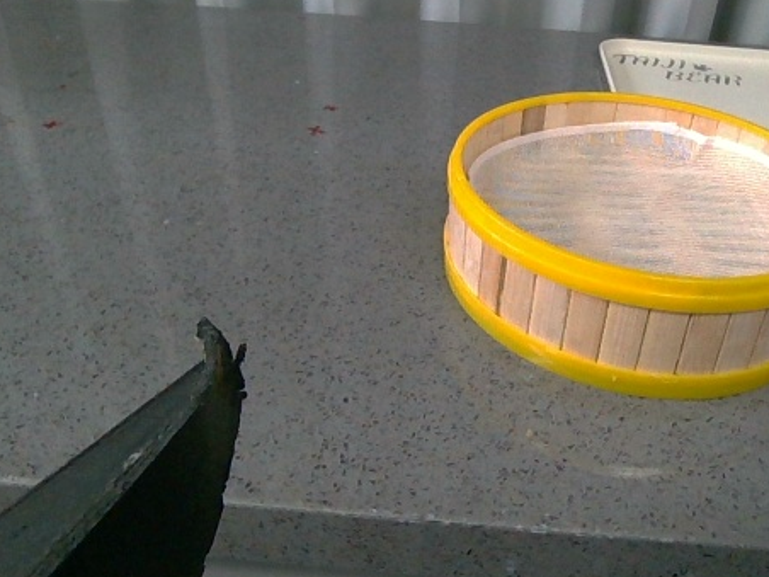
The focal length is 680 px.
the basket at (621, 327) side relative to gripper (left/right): right
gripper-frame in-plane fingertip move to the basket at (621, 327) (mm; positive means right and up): [64, -117]
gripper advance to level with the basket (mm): 162
